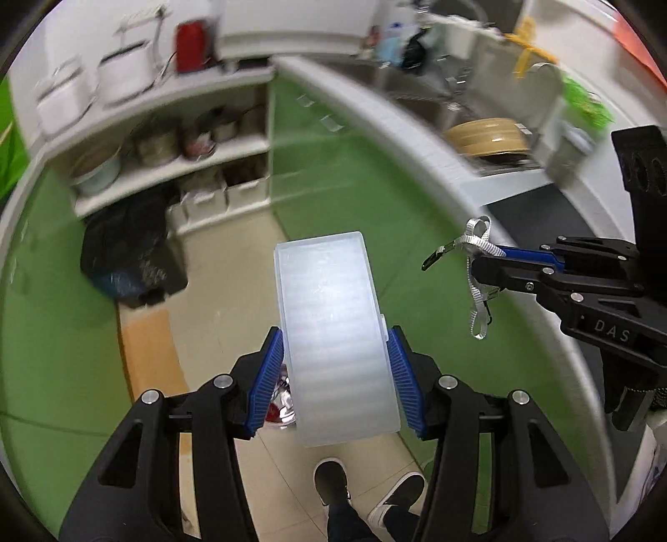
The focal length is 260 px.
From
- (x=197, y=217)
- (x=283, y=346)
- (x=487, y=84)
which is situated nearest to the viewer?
(x=283, y=346)

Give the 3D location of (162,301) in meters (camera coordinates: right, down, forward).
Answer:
(-0.782, 0.146, 0.978)

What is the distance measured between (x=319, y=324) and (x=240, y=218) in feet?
4.20

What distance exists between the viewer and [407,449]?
80.2 cm

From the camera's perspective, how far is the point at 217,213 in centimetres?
116.6

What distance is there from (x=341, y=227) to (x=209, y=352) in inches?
28.44

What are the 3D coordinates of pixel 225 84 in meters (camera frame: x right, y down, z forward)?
(-0.360, -0.624, 0.636)

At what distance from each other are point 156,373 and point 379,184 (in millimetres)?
1064

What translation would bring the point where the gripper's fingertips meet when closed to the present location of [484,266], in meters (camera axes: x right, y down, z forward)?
(0.092, -0.037, 0.006)

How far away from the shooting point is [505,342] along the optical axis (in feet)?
1.01

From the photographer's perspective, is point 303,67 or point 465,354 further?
point 303,67

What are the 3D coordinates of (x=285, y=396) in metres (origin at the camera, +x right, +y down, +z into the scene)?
(-0.170, 0.453, 0.824)

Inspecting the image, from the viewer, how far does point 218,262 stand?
1134mm

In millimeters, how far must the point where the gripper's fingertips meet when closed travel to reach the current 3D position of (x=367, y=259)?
44

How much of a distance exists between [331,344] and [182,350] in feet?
3.39

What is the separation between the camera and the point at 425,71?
2.365 ft

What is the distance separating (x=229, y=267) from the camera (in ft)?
3.70

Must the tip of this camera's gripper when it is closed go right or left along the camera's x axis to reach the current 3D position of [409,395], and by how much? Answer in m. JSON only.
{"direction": "right", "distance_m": 0.028}

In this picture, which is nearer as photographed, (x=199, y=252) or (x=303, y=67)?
(x=303, y=67)

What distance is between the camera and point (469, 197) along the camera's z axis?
306mm

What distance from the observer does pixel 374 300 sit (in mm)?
124

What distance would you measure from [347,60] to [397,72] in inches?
7.84

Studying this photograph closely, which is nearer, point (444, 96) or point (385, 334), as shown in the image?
point (385, 334)

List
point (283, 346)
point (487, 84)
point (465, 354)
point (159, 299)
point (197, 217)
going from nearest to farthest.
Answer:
1. point (283, 346)
2. point (465, 354)
3. point (487, 84)
4. point (159, 299)
5. point (197, 217)

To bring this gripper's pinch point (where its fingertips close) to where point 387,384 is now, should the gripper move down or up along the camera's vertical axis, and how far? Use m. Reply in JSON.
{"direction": "down", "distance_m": 0.020}

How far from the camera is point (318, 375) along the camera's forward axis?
113 millimetres

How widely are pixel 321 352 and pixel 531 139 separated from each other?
73.3cm
